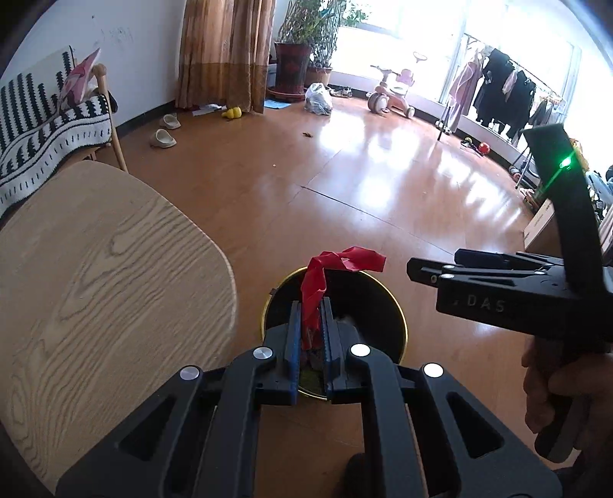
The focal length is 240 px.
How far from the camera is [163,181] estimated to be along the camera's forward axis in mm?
919

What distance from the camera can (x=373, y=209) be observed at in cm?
96.8

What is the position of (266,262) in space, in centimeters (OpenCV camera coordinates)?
(-12.6, 4.5, 72.0)

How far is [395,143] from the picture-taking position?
61.16 inches

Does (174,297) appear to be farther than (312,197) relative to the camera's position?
No

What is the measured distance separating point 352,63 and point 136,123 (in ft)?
8.00

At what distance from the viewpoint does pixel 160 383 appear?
0.11 meters

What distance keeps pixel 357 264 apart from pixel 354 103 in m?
2.65

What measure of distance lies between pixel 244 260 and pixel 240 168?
0.54m

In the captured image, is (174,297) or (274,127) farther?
(274,127)

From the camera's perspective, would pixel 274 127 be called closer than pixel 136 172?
No

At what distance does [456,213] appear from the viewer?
1.09 meters

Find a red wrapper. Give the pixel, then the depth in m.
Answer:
(337,264), 0.118 m

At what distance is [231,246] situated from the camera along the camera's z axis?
2.428ft

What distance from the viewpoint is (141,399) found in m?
0.10

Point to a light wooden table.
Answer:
(95, 275)

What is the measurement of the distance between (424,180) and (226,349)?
56.06 inches

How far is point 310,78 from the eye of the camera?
6.412 feet

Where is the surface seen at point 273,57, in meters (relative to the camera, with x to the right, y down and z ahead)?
(-0.318, -1.805, 1.676)
